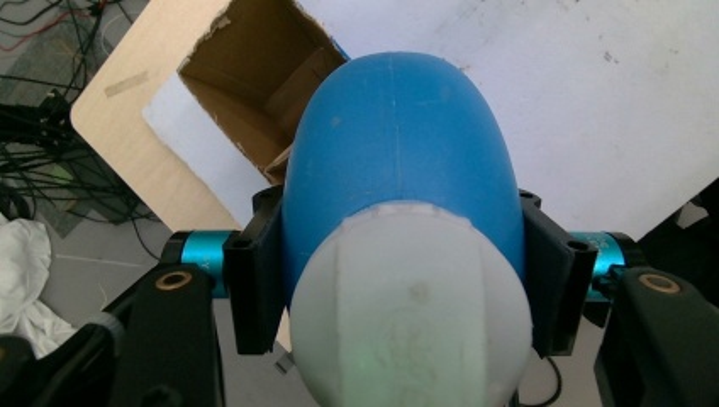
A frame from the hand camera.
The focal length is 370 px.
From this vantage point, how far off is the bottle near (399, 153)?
Around 8.0 centimeters.
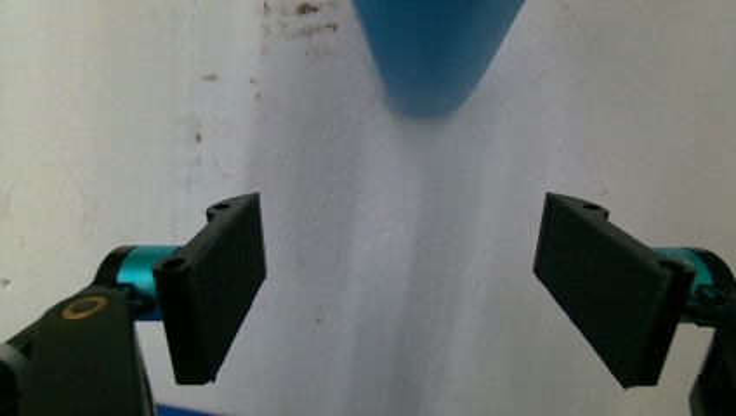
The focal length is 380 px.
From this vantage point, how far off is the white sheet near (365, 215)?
Around 19.2 centimeters.
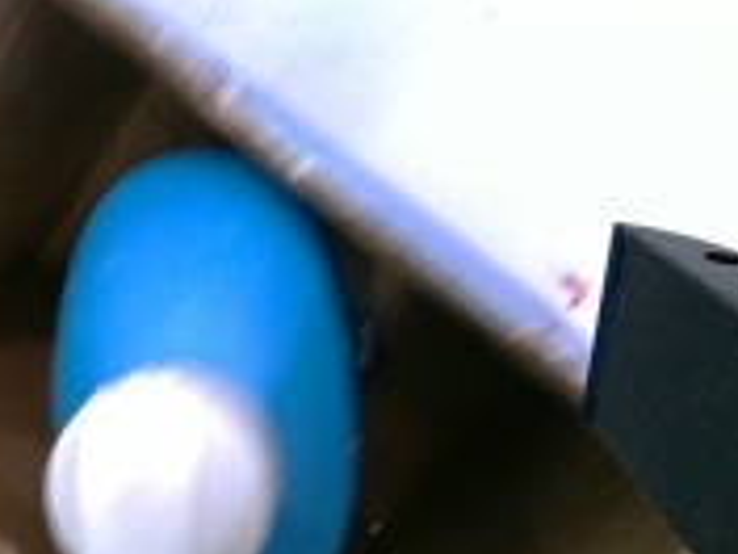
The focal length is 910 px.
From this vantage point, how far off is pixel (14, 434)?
Around 20.3 centimeters.
